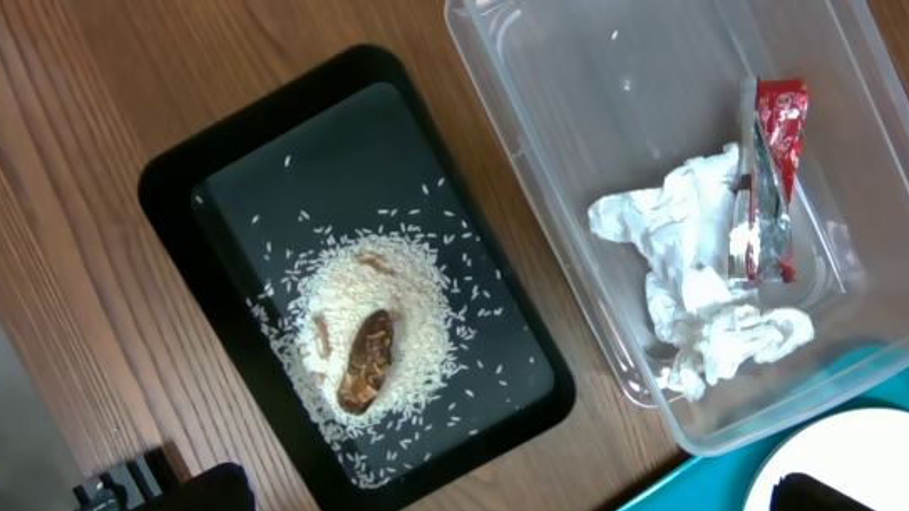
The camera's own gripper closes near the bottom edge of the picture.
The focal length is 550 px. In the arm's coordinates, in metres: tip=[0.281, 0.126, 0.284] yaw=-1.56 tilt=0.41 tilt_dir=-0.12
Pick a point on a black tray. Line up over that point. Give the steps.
Black tray: pixel (179, 186)
Going straight down, the gripper lands at: (489, 330)
Error right in the picture ≈ -0.207 m
Error up in the picture ≈ 0.095 m
Picture right, in the arm's axes = (cos(yaw), sin(yaw)) = (cos(-1.56), sin(-1.56)) = (0.011, -1.000)
Picture up, in the arm's axes = (-sin(yaw), cos(yaw)) = (1.000, 0.011)
Move = error right * picture right + error up * picture up = -0.207 * (0.011, -1.000) + 0.095 * (1.000, 0.011) = (0.093, 0.208) m
Goal = tip + move = (0.281, 0.126) + (0.093, 0.208) = (0.374, 0.334) m
Distance to move = sqrt(0.093^2 + 0.208^2) = 0.228 m
Lined up before the move (within 0.02 m)? 0.228 >= 0.02, so no
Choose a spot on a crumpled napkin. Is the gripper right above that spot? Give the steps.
Crumpled napkin: pixel (697, 285)
Going straight down, the gripper lands at: (489, 330)
Error right in the picture ≈ 0.128 m
Error up in the picture ≈ 0.035 m
Picture right, in the arm's axes = (cos(yaw), sin(yaw)) = (cos(-1.56), sin(-1.56)) = (0.011, -1.000)
Picture up, in the arm's axes = (-sin(yaw), cos(yaw)) = (1.000, 0.011)
Move = error right * picture right + error up * picture up = 0.128 * (0.011, -1.000) + 0.035 * (1.000, 0.011) = (0.036, -0.128) m
Goal = tip + move = (0.281, 0.126) + (0.036, -0.128) = (0.317, -0.002) m
Distance to move = sqrt(0.036^2 + (-0.128)^2) = 0.133 m
Lined up (within 0.02 m)? 0.133 >= 0.02, so no
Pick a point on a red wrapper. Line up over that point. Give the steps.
Red wrapper: pixel (779, 153)
Going straight down, the gripper lands at: (489, 330)
Error right in the picture ≈ 0.177 m
Error up in the picture ≈ 0.117 m
Picture right, in the arm's axes = (cos(yaw), sin(yaw)) = (cos(-1.56), sin(-1.56)) = (0.011, -1.000)
Picture up, in the arm's axes = (-sin(yaw), cos(yaw)) = (1.000, 0.011)
Move = error right * picture right + error up * picture up = 0.177 * (0.011, -1.000) + 0.117 * (1.000, 0.011) = (0.119, -0.176) m
Goal = tip + move = (0.281, 0.126) + (0.119, -0.176) = (0.400, -0.050) m
Distance to move = sqrt(0.119^2 + (-0.176)^2) = 0.212 m
Lined up before the move (within 0.02 m)? 0.212 >= 0.02, so no
